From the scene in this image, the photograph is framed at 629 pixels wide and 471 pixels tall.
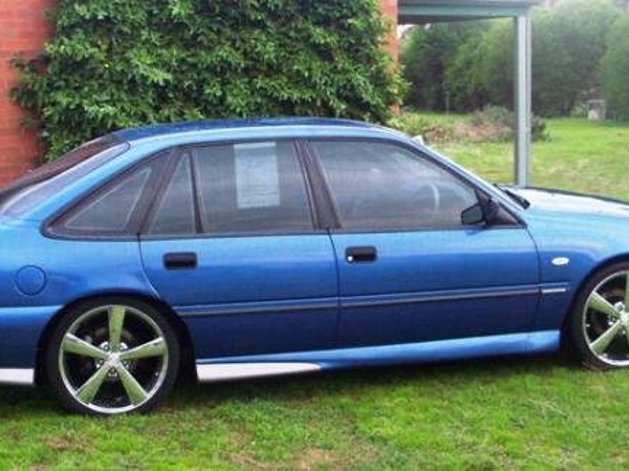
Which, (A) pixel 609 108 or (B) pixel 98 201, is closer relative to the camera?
(B) pixel 98 201

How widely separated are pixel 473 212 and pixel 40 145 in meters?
5.54

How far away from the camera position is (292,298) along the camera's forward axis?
5.34m

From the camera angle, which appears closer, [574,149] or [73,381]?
[73,381]

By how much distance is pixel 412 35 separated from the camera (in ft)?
139

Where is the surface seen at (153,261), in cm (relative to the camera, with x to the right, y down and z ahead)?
(-75, 12, 518)

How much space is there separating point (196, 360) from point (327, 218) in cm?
94

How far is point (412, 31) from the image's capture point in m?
43.2

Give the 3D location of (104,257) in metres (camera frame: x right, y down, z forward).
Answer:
(-0.97, 0.10, 5.13)

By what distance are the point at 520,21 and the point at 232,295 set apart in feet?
25.7

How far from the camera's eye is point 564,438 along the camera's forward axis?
493cm

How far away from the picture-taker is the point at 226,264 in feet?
17.2

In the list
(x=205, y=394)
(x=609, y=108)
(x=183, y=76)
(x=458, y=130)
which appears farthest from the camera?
(x=609, y=108)

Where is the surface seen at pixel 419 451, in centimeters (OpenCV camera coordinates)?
(45, 92, 477)

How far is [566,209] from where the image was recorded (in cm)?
601

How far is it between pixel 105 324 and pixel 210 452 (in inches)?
32.9

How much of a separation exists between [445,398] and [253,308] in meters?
1.07

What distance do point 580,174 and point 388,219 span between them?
13303 mm

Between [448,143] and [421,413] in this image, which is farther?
[448,143]

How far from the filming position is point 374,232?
5.51 meters

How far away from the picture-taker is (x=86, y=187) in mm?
5293

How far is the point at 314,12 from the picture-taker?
10.2 meters

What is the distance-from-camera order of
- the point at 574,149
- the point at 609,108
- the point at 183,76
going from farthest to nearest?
the point at 609,108 > the point at 574,149 > the point at 183,76
